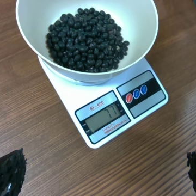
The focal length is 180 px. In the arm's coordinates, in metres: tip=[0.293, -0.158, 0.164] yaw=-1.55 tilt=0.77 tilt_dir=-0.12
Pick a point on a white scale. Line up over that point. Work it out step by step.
White scale: at (116, 111)
Going straight down, the gripper lands at: (95, 156)
Error right in the image ≈ 0.029 m
Error up in the image ≈ 0.064 m
Image right, in the arm's axes = (cos(yaw), sin(yaw)) = (cos(-1.55), sin(-1.55)) = (0.021, -1.000)
Image up, in the arm's axes = (-sin(yaw), cos(yaw)) = (1.000, 0.021)
Move = error right × image right + error up × image up = 0.029 × (0.021, -1.000) + 0.064 × (1.000, 0.021) = (0.065, -0.028) m
Goal = tip + move = (0.293, -0.158) + (0.065, -0.028) = (0.358, -0.186) m
Length of the move = √(0.065² + (-0.028)²) = 0.071 m
Lined up before moving (within 0.02 m)? 0.071 ≥ 0.02, so no
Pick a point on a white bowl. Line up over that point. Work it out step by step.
White bowl: at (144, 32)
Going straight down, the gripper lands at: (95, 156)
Error right in the image ≈ 0.058 m
Error up in the image ≈ 0.163 m
Image right, in the arm's axes = (cos(yaw), sin(yaw)) = (cos(-1.55), sin(-1.55)) = (0.021, -1.000)
Image up, in the arm's axes = (-sin(yaw), cos(yaw)) = (1.000, 0.021)
Move = error right × image right + error up × image up = 0.058 × (0.021, -1.000) + 0.163 × (1.000, 0.021) = (0.164, -0.055) m
Goal = tip + move = (0.293, -0.158) + (0.164, -0.055) = (0.457, -0.213) m
Length of the move = √(0.164² + (-0.055)²) = 0.173 m
Lined up before moving (within 0.02 m)? 0.173 ≥ 0.02, so no
